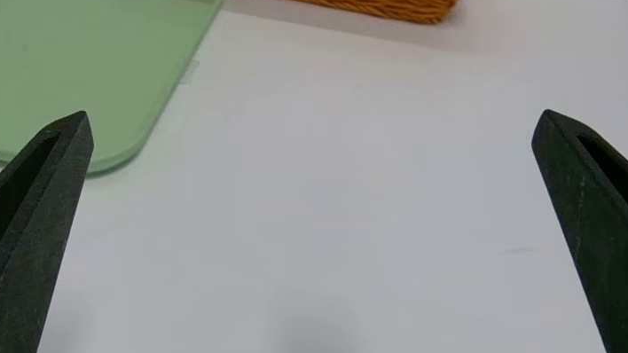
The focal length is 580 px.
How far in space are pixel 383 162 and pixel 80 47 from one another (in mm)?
209

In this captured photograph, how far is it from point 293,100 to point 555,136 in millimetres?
246

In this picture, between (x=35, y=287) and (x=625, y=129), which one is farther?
(x=625, y=129)

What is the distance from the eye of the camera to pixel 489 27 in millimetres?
504

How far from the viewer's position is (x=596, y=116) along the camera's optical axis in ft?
1.346

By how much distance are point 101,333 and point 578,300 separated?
0.205 m

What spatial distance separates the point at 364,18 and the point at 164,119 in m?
0.221

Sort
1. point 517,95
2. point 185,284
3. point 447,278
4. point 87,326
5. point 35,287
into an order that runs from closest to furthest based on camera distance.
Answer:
point 35,287 → point 87,326 → point 185,284 → point 447,278 → point 517,95

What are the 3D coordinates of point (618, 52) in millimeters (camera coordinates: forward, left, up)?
(506, -255, 105)

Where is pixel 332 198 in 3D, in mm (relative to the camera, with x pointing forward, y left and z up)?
(293, -8, -11)

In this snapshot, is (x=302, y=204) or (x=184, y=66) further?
(x=184, y=66)

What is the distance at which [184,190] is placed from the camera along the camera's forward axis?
278 mm

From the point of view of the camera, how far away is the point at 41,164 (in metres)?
0.103

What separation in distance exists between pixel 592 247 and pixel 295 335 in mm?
139

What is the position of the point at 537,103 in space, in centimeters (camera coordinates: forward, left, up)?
(41.2, -15.3, 5.1)

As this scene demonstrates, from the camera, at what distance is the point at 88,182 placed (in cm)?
27.1

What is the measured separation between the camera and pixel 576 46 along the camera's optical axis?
50.0 centimetres

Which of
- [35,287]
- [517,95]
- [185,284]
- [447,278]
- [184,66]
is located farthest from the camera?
[517,95]

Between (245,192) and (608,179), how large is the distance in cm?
19.7

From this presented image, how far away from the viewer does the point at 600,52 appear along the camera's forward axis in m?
0.499

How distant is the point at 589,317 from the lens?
26.2 centimetres

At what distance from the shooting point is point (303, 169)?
30.7 centimetres

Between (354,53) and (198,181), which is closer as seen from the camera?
(198,181)
